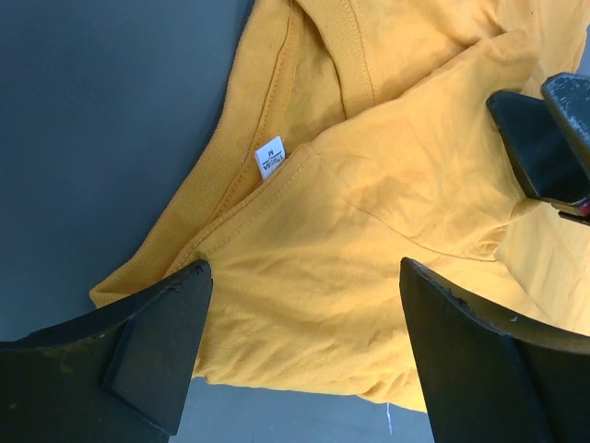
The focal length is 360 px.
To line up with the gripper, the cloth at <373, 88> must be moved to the left in this image.
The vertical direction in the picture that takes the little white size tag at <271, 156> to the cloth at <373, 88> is up.
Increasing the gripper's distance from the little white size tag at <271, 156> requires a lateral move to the right.
